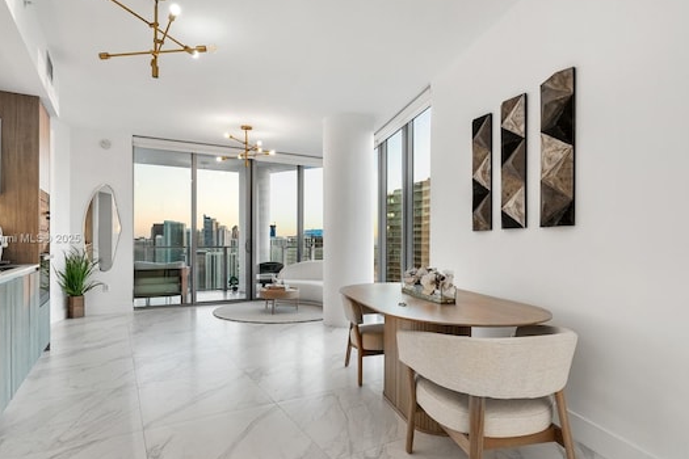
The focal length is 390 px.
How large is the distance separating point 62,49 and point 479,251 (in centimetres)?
385

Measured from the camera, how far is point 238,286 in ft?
23.3

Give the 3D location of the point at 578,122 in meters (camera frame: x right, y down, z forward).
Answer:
(1.28, -0.59, 2.21)

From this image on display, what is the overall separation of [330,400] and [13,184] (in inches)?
128

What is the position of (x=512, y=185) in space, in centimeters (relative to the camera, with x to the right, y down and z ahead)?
(113, -29, 269)

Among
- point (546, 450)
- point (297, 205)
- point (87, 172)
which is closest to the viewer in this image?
point (546, 450)

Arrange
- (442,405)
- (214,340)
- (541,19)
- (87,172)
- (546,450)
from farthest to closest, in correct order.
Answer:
(87,172) → (214,340) → (541,19) → (546,450) → (442,405)

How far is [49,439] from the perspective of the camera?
2085mm

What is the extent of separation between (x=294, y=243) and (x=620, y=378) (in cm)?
594

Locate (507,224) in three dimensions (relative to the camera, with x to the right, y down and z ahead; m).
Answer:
(1.12, -0.03, 2.74)

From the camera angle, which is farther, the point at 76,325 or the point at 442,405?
the point at 76,325

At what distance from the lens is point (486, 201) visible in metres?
2.98

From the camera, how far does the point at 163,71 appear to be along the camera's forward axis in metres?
3.73

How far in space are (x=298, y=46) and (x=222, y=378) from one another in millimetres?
2809

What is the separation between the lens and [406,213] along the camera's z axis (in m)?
5.20

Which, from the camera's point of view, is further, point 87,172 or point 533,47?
point 87,172

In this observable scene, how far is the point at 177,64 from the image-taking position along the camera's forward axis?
11.8 feet

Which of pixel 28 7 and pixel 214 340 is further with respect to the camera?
pixel 214 340

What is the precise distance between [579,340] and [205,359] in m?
2.98

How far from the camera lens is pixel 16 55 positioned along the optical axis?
2670mm

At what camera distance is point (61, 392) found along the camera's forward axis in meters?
2.73

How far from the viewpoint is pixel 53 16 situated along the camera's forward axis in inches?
110

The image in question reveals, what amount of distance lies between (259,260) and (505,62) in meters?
5.38
